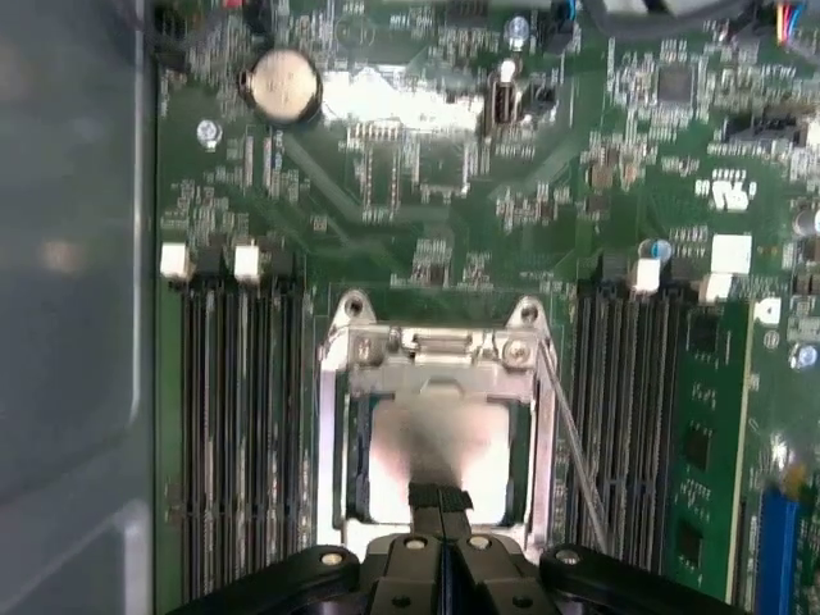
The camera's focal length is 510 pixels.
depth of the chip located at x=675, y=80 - 16.2cm.
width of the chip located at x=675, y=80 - 1.1cm.
